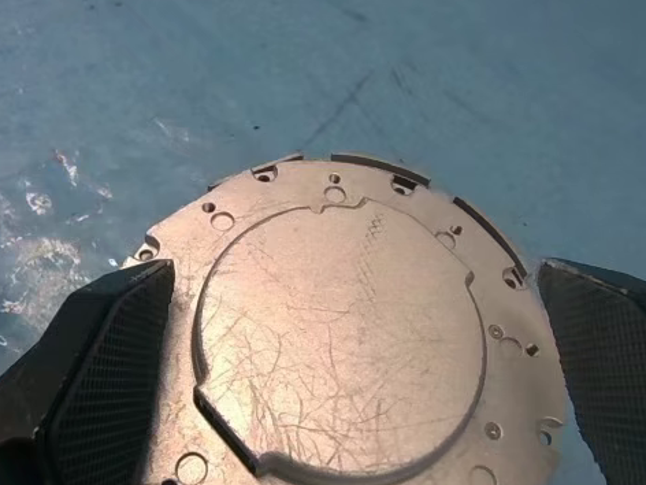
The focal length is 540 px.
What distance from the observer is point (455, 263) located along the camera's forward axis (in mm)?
107

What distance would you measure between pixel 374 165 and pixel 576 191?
0.122m

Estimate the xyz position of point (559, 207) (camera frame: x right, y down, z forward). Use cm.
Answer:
(8.9, -1.3, 20.7)

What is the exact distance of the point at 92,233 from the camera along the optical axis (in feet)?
0.549

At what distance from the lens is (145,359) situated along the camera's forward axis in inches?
3.42

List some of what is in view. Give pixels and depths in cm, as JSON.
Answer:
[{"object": "lid", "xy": [333, 352], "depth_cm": 9.5}]

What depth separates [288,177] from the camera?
0.120m

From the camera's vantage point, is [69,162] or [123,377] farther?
[69,162]

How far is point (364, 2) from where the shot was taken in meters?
0.266

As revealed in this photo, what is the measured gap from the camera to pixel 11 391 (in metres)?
0.062

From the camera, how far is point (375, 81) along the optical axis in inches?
9.11

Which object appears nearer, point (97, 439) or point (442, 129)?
point (97, 439)

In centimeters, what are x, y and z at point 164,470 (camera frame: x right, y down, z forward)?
(-2.4, 3.5, 8.4)

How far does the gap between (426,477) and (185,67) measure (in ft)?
0.608

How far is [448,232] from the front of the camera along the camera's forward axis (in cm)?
11.4

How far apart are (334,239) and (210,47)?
155 mm

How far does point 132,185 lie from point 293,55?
9.8 centimetres

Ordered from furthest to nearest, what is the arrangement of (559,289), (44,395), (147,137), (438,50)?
(438,50) → (147,137) → (559,289) → (44,395)
